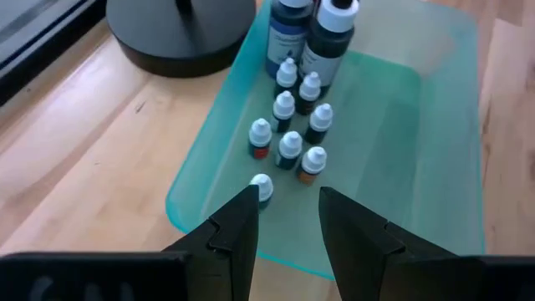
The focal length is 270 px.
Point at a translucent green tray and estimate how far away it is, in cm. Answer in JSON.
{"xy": [399, 145], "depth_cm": 25.9}
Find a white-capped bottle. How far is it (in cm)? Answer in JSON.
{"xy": [320, 121], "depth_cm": 22.1}
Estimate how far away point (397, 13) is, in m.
0.265
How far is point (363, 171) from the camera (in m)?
0.244
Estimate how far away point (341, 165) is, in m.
0.245
